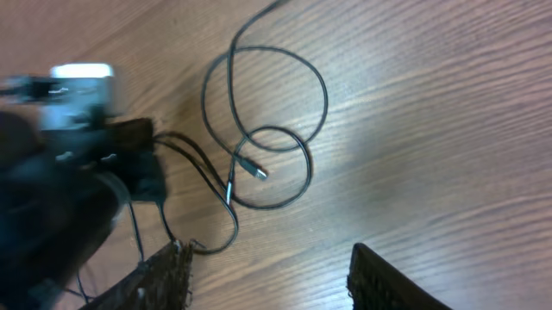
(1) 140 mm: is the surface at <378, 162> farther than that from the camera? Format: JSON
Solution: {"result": true}
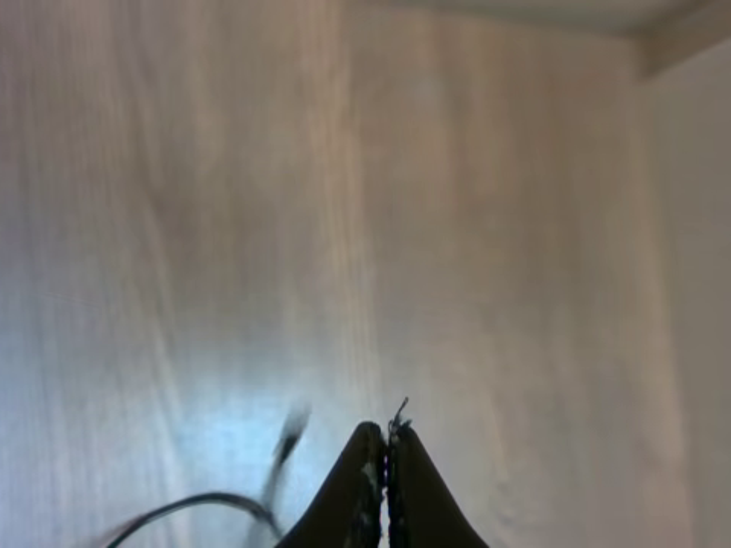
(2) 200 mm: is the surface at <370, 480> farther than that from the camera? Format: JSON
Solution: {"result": false}
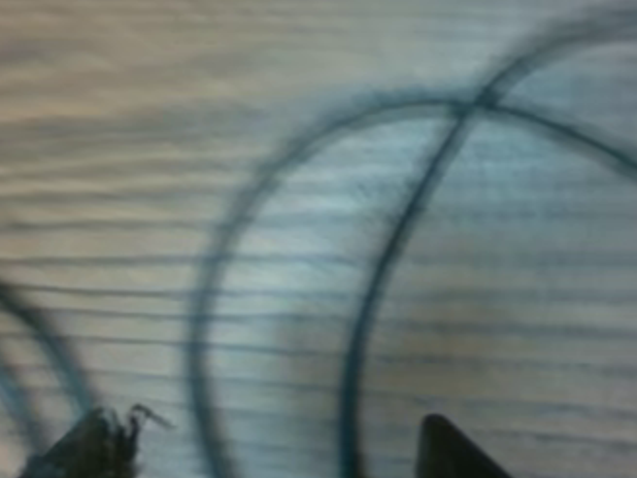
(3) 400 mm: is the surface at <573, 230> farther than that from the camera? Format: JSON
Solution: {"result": false}
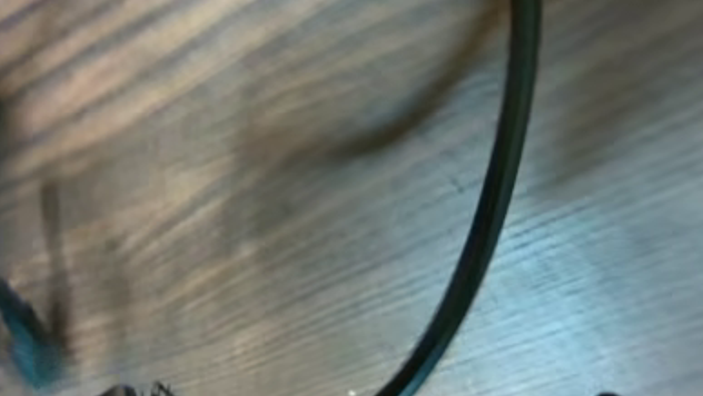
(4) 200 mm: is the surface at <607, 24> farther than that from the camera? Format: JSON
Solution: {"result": false}
